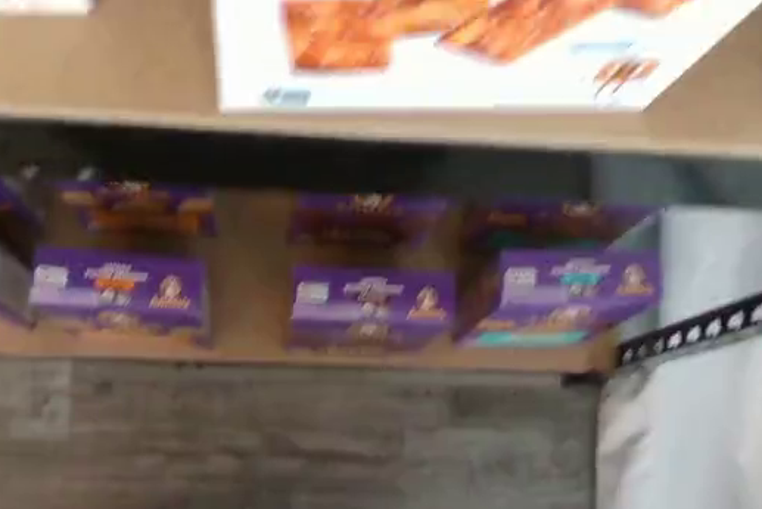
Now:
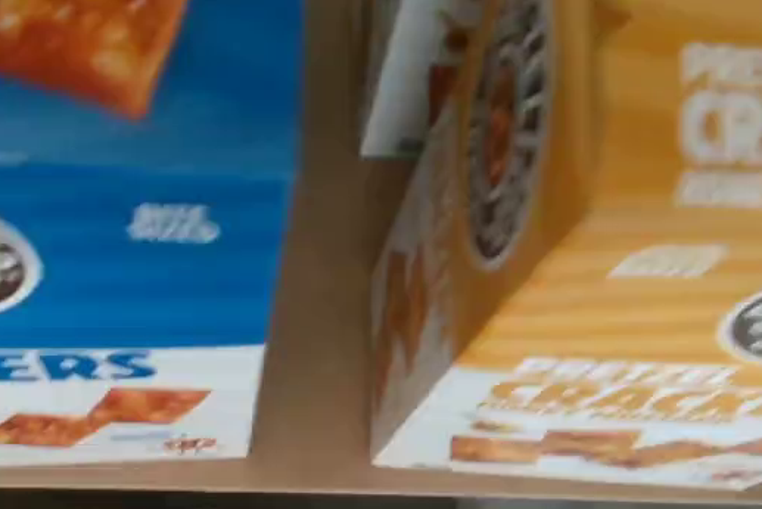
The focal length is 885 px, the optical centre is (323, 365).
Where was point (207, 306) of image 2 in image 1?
out of view
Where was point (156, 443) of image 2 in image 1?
[598, 65]
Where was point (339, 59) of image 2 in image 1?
out of view
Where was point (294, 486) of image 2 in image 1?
[697, 140]
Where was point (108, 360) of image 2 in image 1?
out of view
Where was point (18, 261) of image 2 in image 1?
out of view
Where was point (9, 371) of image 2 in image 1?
out of view
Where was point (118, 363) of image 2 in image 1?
out of view
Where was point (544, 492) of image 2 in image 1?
out of view
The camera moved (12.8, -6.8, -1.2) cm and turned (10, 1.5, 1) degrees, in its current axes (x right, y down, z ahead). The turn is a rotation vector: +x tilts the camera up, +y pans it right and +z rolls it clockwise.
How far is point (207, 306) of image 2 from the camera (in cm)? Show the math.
In image 1: out of view, so can't triangulate
Depth: about 17.5 cm
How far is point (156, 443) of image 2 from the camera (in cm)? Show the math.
In image 1: (598, 65)
Lens distortion: small
With the camera's turn undone = (598, 65) rotated by (-10, -1.5, -1) degrees = (558, 226)
Parallax in x = 558 - 156 = 402 px
Pixels from centre = 558 - 323 = 235 px
Depth = (focal length * move right - pixels from centre * move ahead) / parallax = (885 * 12.8 - 235 * (-1.2)) / 402 = (11328 - (-282)) / 402 = 11610 / 402 = 28.9 cm
